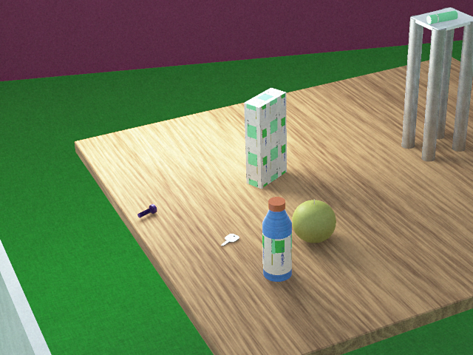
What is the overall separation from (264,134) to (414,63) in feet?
1.217

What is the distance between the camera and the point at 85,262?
9.986 ft

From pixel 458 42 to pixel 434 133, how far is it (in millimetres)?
2773

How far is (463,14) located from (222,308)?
33.00 inches

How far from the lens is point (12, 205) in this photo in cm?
337.0

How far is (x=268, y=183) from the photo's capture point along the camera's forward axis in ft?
6.419

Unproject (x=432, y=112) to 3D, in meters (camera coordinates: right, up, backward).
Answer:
(0.420, 0.138, -1.962)

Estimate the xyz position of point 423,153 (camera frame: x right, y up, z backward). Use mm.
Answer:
(412, 53, -2022)

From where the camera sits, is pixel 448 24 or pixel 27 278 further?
pixel 27 278

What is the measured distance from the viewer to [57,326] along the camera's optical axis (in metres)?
2.756

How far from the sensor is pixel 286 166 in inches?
78.42

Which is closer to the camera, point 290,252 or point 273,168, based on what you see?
point 290,252

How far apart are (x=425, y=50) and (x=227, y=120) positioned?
2.540 metres

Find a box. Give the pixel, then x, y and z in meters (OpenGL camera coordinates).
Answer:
(265, 137), at (0.060, 0.083, -1.895)

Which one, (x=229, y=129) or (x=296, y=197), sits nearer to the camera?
(x=296, y=197)

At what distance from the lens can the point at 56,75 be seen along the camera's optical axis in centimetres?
439.3

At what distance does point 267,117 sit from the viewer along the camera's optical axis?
1879 millimetres

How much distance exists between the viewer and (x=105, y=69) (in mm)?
4415
